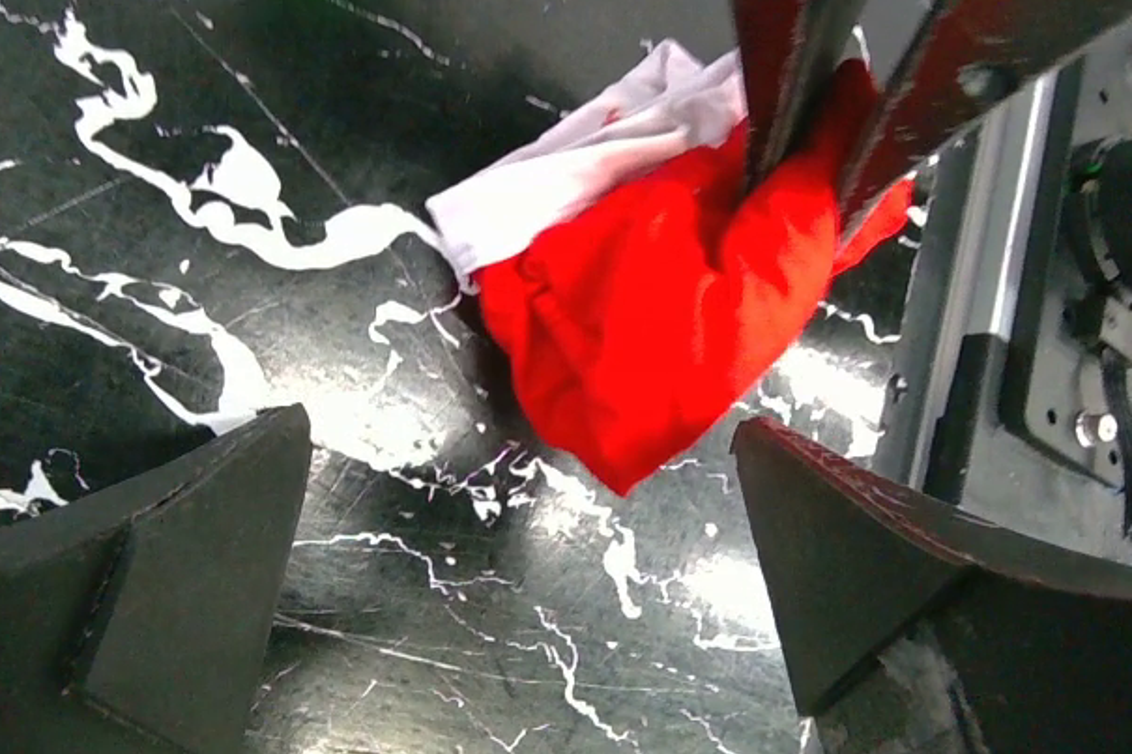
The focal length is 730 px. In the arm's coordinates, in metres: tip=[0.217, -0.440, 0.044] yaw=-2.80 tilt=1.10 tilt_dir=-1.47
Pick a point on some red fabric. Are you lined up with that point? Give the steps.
Red fabric: pixel (648, 307)
Going straight down, the gripper lands at: (474, 440)
Gap right in the picture ≈ 0.020 m
Gap up in the picture ≈ 0.027 m
Picture right, in the arm's axes = (cos(yaw), sin(yaw)) = (cos(-2.80), sin(-2.80)) = (-0.942, -0.335)
Picture up, in the arm's axes = (-sin(yaw), cos(yaw)) = (0.335, -0.942)
Move = gap right · picture right + gap up · picture up = 0.020 · (-0.942, -0.335) + 0.027 · (0.335, -0.942) = (-0.010, -0.032) m
Goal = tip + move = (0.217, -0.440) + (-0.010, -0.032) = (0.207, -0.472) m
Distance to move = √((-0.010)² + (-0.032)²) = 0.034 m
Lined up (within 0.02 m)? 0.034 ≥ 0.02, so no
